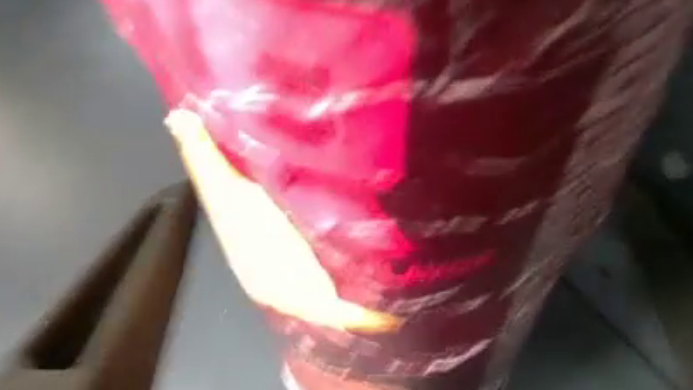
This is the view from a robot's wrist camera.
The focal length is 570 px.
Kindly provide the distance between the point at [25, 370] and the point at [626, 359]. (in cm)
14.9 cm
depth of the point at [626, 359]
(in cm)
15.6 cm
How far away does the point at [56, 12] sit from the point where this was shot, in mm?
278 mm
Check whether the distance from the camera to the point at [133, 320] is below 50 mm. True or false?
false
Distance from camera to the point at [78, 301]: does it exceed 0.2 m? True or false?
false
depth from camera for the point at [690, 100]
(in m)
0.102 m
